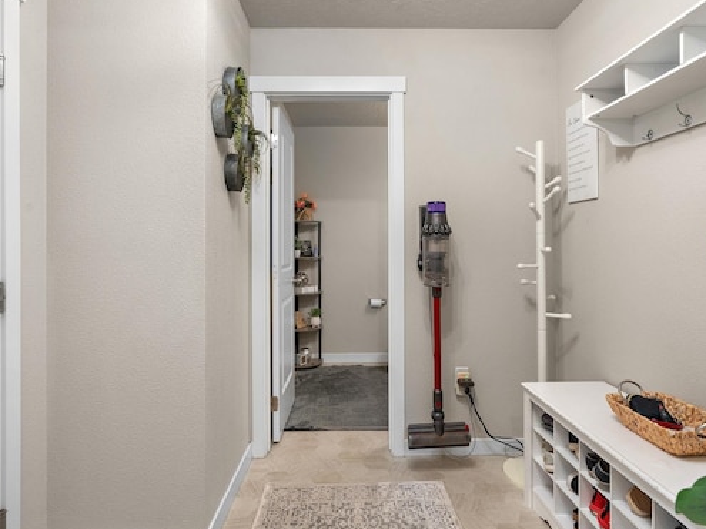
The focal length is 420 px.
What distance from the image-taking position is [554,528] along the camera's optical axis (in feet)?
5.79

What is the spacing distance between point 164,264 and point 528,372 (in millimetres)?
2068

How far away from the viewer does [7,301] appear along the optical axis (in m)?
1.39

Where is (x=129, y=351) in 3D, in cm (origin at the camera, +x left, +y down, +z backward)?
(86, 33, -161)

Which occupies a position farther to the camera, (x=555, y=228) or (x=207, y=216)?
(x=555, y=228)

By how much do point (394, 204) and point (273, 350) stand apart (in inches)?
44.5

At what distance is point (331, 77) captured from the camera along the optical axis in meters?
2.38

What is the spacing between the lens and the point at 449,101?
241 cm

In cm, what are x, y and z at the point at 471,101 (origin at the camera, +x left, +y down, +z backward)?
(-70, -96, -241)

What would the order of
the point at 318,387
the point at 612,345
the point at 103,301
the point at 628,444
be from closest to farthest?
the point at 628,444
the point at 103,301
the point at 612,345
the point at 318,387

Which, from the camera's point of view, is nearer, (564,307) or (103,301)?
(103,301)

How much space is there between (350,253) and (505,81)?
8.15ft

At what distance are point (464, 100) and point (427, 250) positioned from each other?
929 millimetres

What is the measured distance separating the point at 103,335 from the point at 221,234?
1.96 ft

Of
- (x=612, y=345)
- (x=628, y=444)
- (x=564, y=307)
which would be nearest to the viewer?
(x=628, y=444)

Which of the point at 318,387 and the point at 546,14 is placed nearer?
the point at 546,14

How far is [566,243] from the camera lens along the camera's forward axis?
7.64ft

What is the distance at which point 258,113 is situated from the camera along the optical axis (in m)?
2.39

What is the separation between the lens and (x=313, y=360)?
441 cm

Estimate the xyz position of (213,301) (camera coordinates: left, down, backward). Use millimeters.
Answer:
(569, 149, -1699)

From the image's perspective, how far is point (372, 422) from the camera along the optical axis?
2919 millimetres

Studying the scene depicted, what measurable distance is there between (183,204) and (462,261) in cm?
157

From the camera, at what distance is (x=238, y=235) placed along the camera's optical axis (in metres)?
2.14
